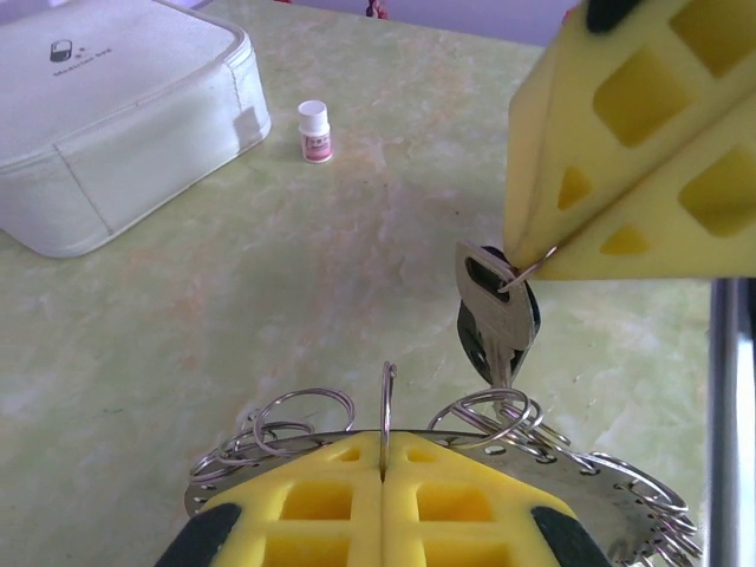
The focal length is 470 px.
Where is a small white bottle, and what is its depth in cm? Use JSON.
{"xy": [313, 111], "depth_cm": 40.9}
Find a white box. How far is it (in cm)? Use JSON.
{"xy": [132, 97], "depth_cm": 35.6}
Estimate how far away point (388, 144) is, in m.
0.46
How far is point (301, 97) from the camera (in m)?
0.52
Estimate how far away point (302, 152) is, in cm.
45.4
